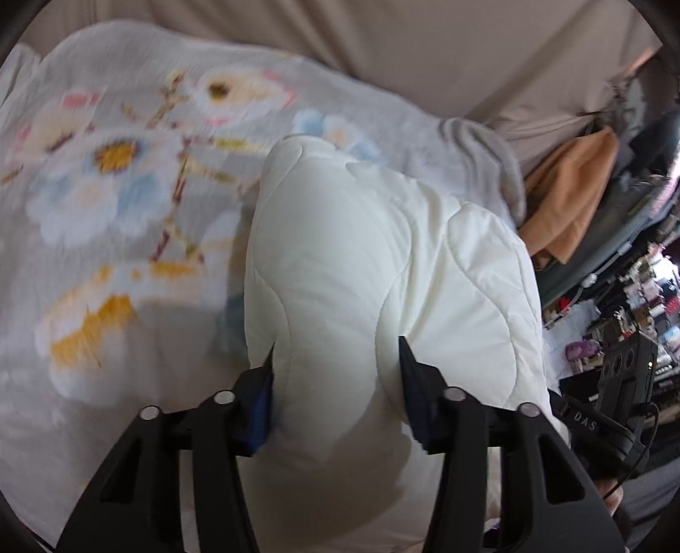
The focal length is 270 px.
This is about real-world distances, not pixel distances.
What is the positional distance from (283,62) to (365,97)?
0.17 meters

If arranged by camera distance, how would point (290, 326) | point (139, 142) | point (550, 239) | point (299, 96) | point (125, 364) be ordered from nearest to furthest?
point (290, 326) → point (125, 364) → point (139, 142) → point (299, 96) → point (550, 239)

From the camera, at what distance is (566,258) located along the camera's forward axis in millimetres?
561

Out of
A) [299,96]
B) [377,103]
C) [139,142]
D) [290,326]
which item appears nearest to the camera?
[290,326]

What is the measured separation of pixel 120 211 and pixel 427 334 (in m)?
0.27

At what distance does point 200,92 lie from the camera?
27.0 centimetres

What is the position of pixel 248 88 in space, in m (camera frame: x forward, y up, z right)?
(0.302, 0.274, -0.132)

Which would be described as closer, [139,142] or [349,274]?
[349,274]

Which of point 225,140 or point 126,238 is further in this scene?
point 225,140

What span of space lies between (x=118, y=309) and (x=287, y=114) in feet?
1.06

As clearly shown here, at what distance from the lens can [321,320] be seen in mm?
111

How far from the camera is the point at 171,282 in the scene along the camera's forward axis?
188 mm

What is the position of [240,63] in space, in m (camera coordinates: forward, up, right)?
(0.312, 0.348, -0.161)

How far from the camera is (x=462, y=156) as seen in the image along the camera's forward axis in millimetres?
514

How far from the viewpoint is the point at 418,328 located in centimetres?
14.1

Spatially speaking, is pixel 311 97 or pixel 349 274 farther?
pixel 311 97

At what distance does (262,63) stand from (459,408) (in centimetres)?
50.8

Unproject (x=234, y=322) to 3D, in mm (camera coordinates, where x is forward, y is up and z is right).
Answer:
(205, -37, -86)

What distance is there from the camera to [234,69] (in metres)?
0.30

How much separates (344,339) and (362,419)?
35 millimetres

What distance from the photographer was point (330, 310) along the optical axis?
11.4 centimetres

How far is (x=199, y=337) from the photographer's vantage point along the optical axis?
185 millimetres

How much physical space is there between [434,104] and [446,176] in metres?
0.21
